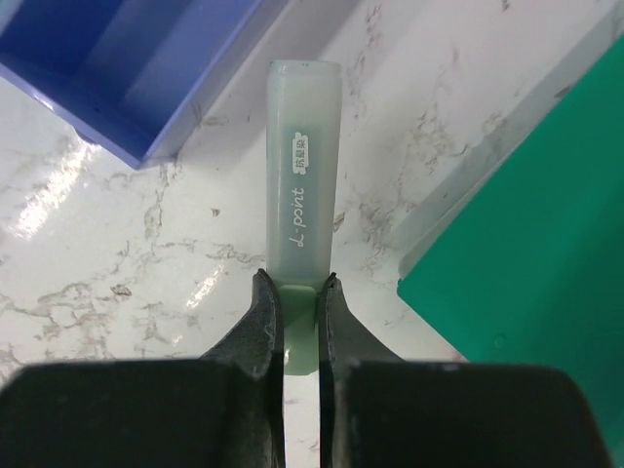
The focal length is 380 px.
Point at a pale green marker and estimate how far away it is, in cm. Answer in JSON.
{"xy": [304, 101], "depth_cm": 11.5}
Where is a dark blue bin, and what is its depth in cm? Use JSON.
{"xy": [131, 70], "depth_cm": 22.1}
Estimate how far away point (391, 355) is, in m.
0.081
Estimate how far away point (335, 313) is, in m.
0.105
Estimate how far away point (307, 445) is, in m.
0.289
